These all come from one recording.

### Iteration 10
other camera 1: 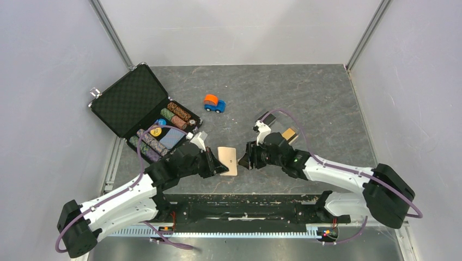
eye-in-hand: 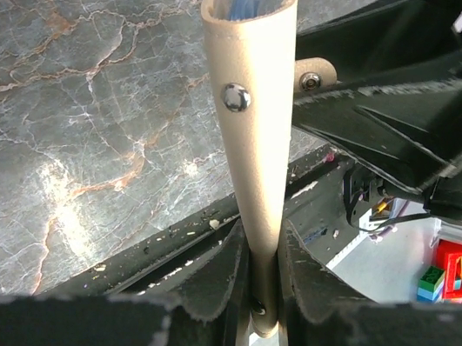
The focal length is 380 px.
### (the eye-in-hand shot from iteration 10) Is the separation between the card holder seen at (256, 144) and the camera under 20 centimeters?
yes


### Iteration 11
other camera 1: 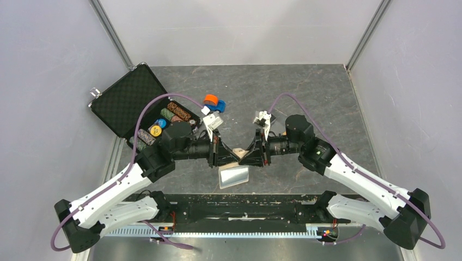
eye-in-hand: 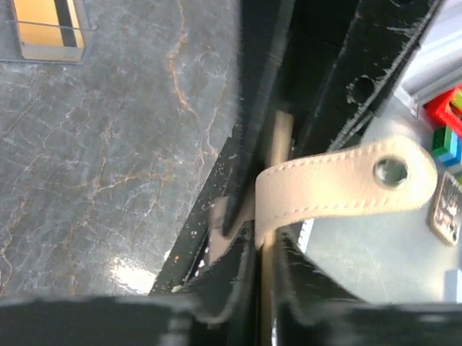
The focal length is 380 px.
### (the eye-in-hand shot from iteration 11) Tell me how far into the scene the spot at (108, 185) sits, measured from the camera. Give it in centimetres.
around 40.1 centimeters


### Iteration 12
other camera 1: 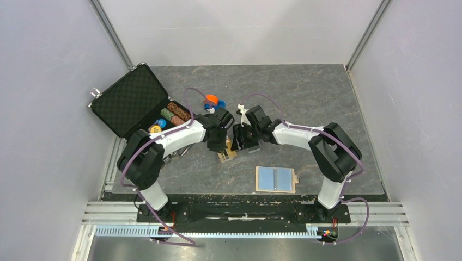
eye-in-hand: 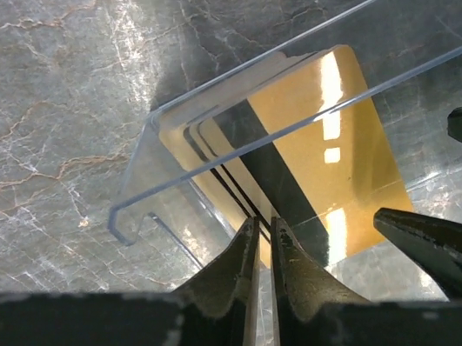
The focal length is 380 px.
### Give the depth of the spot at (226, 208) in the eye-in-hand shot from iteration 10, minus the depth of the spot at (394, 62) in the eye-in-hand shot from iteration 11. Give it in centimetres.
19.6 centimeters

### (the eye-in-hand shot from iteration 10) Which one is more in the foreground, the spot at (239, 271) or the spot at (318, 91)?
the spot at (239, 271)

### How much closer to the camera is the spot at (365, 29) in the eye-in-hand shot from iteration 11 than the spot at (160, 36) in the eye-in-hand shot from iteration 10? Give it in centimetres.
12.1 centimeters

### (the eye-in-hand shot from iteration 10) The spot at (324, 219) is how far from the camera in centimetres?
around 41.3 centimeters

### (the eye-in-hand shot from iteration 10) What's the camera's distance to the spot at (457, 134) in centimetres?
around 15.8 centimeters

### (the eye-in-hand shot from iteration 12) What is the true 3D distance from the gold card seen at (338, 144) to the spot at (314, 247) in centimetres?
around 4.9 centimeters

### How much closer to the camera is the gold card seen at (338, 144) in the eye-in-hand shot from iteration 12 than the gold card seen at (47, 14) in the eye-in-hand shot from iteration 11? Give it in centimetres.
27.2 centimeters

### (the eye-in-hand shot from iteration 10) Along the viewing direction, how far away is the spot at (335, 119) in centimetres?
around 16.8 centimeters

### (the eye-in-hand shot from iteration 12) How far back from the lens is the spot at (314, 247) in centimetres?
around 15.5 centimeters

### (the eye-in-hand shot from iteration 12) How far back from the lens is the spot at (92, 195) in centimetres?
around 17.2 centimeters

